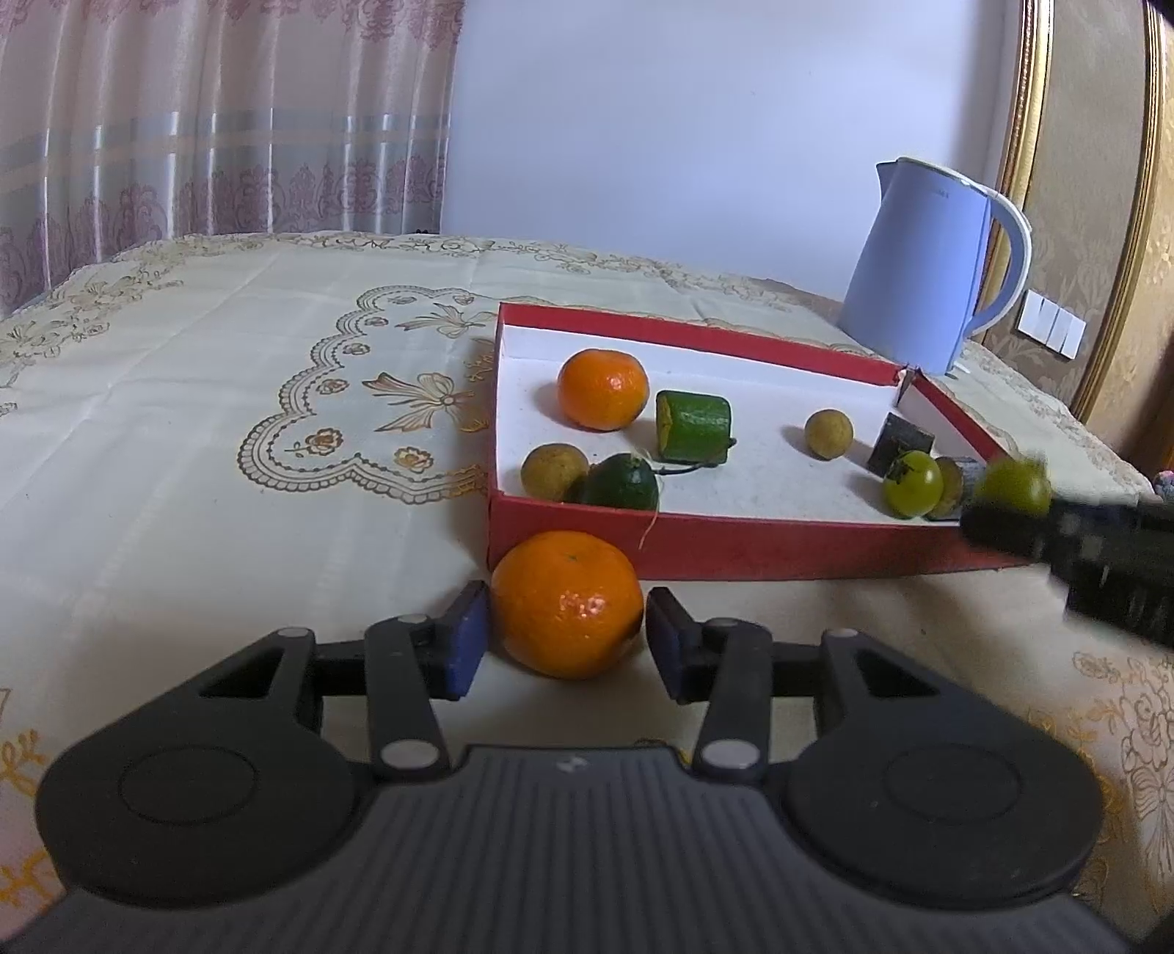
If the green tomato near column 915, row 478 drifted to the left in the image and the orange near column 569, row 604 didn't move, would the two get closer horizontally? Yes.
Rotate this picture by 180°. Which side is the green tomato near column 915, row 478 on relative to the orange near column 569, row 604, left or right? Left.
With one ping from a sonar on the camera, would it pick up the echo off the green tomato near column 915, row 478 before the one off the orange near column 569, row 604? No.
